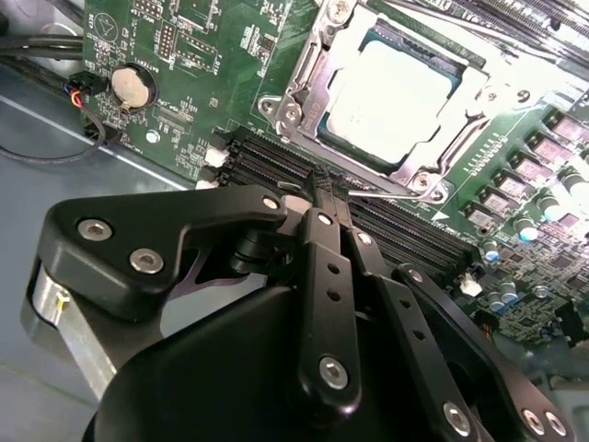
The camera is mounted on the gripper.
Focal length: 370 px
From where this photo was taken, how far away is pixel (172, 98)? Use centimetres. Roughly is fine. 18 centimetres
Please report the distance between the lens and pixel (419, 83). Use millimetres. 147 millimetres
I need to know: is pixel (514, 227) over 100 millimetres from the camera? yes
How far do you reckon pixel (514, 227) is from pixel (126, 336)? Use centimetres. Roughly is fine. 18 centimetres
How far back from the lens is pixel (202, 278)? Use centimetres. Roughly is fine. 10 centimetres
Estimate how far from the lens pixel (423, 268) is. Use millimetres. 204 millimetres
